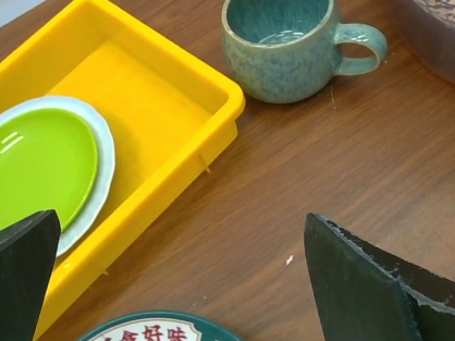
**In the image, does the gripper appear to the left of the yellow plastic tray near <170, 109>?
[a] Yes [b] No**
[b]

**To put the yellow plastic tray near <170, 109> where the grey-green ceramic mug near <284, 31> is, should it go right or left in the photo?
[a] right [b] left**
[a]

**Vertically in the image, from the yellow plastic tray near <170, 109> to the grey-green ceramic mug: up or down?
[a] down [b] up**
[b]

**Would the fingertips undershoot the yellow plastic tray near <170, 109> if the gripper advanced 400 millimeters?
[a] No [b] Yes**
[a]

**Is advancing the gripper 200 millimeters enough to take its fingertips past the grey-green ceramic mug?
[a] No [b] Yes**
[a]

